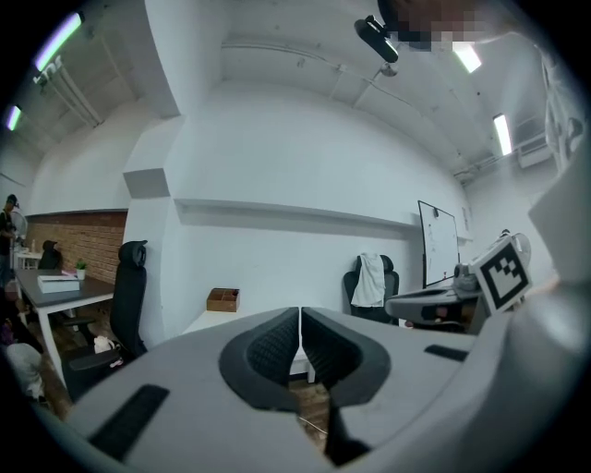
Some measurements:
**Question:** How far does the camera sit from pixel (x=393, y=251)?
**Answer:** 54.9 inches

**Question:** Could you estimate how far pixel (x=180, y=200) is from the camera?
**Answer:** 33.3 inches

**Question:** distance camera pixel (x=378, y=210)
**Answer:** 46.9 inches

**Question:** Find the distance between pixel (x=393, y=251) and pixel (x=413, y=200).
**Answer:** 26.6 inches

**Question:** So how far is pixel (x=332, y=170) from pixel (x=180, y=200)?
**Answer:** 49.4 inches

